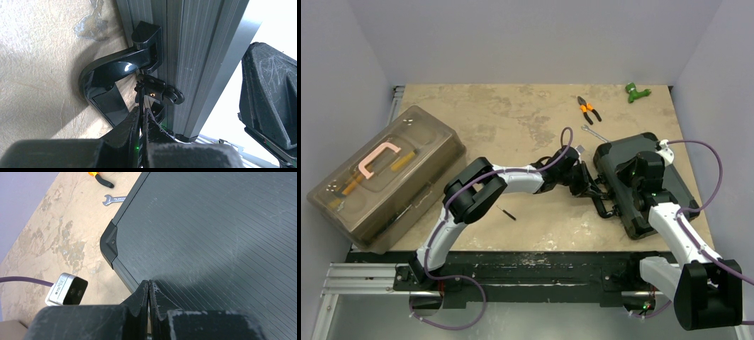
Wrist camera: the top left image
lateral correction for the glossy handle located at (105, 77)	left
